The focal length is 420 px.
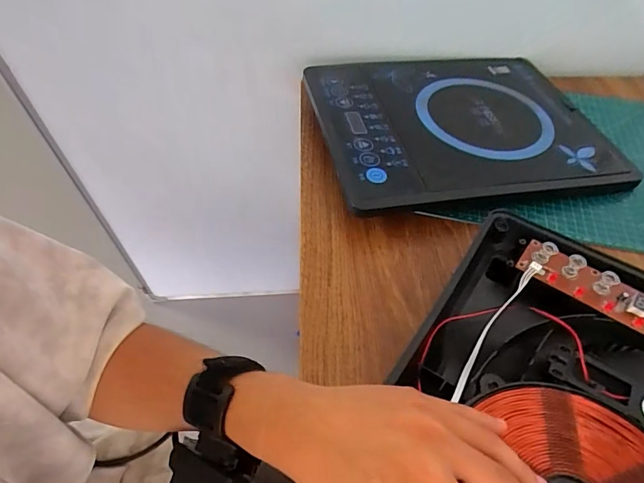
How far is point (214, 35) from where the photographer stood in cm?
61.9

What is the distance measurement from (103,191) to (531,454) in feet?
3.27

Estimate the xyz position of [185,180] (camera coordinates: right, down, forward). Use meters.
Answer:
(-0.324, -0.144, 1.004)

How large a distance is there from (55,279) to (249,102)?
0.58m

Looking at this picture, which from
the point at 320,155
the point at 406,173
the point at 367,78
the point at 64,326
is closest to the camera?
the point at 64,326

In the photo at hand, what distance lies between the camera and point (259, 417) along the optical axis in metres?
0.24

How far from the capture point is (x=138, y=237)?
3.713 feet

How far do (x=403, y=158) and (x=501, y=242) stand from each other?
5.48 inches

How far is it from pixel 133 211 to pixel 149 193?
0.07 meters

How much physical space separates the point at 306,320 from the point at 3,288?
0.22m

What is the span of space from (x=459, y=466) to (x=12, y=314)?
27.6cm

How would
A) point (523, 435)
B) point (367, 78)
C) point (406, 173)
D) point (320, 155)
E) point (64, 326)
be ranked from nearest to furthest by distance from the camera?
point (523, 435), point (64, 326), point (406, 173), point (320, 155), point (367, 78)

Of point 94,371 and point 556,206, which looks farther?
point 556,206

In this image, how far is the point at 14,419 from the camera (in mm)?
255

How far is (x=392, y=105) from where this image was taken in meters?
0.55

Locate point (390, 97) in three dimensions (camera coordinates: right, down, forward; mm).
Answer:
(88, -185, 551)

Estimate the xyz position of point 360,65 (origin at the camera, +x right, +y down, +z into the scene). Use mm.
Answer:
(54, -247, 603)

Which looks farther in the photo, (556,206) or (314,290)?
(556,206)

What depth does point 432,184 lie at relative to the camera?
0.44 metres

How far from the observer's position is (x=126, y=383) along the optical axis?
29.5 centimetres

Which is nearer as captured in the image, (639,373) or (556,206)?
(639,373)

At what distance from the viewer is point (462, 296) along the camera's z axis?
358mm

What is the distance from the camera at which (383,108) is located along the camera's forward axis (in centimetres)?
54.5
